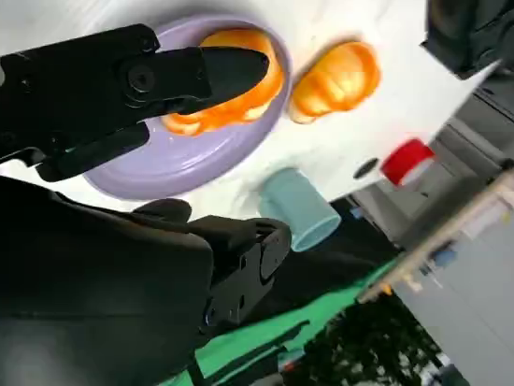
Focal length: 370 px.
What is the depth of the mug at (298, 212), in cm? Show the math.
Actual span ≈ 11.8 cm
Edges: (268, 178), (322, 239)
Span in pixels = √((322 - 268)² + (239 - 178)²) = 81 px
Depth = focal length · actual span / span in pixels = 370 · 11.8 / 81 = 53.9 cm
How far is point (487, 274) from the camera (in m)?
1.881
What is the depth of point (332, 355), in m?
3.406
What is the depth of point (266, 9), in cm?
28.9
